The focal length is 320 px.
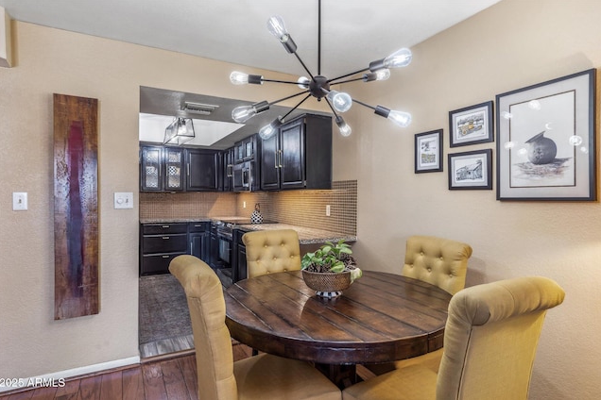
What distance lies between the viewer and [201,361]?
1.35 meters

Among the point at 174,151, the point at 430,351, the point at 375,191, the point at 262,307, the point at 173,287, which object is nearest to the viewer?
the point at 430,351

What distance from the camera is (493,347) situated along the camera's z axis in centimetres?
101

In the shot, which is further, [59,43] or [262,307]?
[59,43]

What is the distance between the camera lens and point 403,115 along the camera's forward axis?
65.8 inches

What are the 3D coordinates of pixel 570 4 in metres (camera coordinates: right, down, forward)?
(1.38, -1.00, 1.67)

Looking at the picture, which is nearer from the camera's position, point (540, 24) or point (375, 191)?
point (540, 24)

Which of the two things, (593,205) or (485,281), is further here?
(485,281)

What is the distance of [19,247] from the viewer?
221cm

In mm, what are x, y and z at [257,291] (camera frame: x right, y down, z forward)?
(-234, 502, 1771)

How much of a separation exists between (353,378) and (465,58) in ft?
7.03

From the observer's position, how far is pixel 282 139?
371cm

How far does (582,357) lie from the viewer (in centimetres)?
162

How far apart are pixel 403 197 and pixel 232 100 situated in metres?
1.71

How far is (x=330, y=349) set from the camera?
3.84ft

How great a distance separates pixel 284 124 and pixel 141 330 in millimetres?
2554

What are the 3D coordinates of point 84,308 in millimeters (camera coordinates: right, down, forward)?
(-1535, 769, 2307)

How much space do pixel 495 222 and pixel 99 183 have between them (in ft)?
8.97

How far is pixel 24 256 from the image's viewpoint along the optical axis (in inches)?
87.5

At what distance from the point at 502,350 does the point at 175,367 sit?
7.50ft

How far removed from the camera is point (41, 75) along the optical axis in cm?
225

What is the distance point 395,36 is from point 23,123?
2692 millimetres

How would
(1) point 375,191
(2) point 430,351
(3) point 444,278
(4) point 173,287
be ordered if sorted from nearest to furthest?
1. (2) point 430,351
2. (3) point 444,278
3. (1) point 375,191
4. (4) point 173,287
